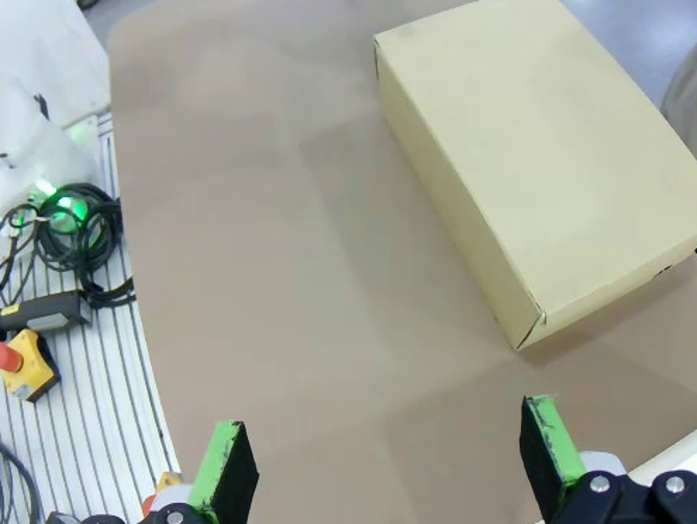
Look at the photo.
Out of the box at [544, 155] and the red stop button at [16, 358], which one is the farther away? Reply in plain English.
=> Of the pair the box at [544, 155] and the red stop button at [16, 358], the one farther out is the red stop button.
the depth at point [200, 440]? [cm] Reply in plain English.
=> From where the picture was taken, point [200, 440] is about 47.6 centimetres away.
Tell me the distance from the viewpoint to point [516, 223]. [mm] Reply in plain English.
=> From where the picture was taken, point [516, 223] is about 390 millimetres away.
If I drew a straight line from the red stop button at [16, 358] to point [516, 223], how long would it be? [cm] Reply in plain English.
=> In the real scene, the red stop button at [16, 358] and point [516, 223] are separated by 67.5 centimetres, point to point.
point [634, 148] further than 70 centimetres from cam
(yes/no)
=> No.
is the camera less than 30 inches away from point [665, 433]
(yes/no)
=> Yes.
